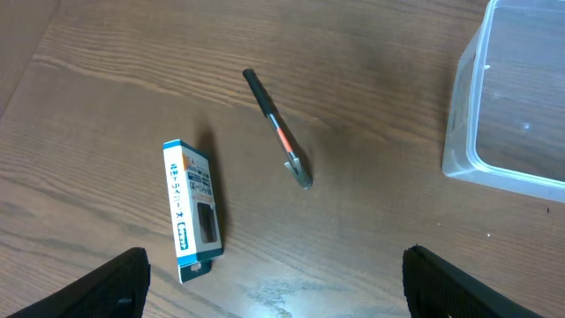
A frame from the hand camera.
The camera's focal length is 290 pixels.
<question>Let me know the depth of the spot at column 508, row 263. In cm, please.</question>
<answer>31.2</answer>
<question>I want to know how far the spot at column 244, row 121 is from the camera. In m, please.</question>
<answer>0.394</answer>
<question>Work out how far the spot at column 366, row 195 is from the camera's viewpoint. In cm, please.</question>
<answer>35.0</answer>
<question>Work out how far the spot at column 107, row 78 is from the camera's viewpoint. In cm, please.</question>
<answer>44.5</answer>
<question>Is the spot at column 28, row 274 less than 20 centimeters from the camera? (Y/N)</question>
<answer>N.</answer>
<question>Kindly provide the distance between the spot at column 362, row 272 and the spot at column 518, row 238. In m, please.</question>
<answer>0.177</answer>
